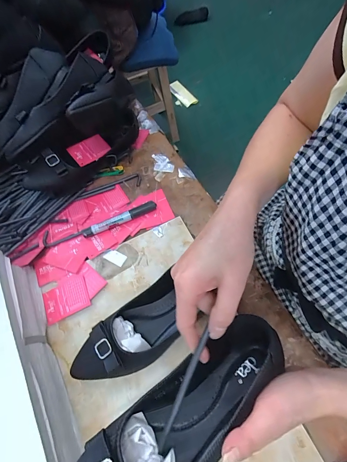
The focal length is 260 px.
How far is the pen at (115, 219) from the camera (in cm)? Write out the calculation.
Edge pixels: (82, 235), (156, 204)
True span parallel to the image plane ~ 14.2 cm
Apparent span = sqrt((156 - 82)**2 + (235 - 204)**2) = 80 px
Distance from the camera = focal length * true span / apparent span = 260 * 14.2 / 80 = 46.1 cm
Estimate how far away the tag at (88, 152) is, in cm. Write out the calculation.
Edge pixels: (72, 158), (106, 142)
True span parallel to the image plane ~ 7.4 cm
Apparent span = sqrt((106 - 72)**2 + (158 - 142)**2) = 38 px
Distance from the camera = focal length * true span / apparent span = 260 * 7.4 / 38 = 50.6 cm
